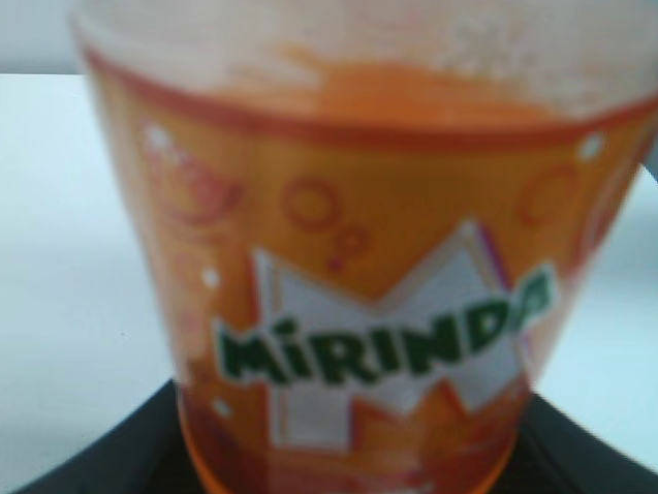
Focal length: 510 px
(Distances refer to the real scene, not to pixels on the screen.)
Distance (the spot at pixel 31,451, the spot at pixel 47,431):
0.008 m
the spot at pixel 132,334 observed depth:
0.221 m
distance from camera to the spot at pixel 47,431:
0.191 m
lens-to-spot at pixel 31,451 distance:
0.186 m
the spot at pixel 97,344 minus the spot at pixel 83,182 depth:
-0.062 m
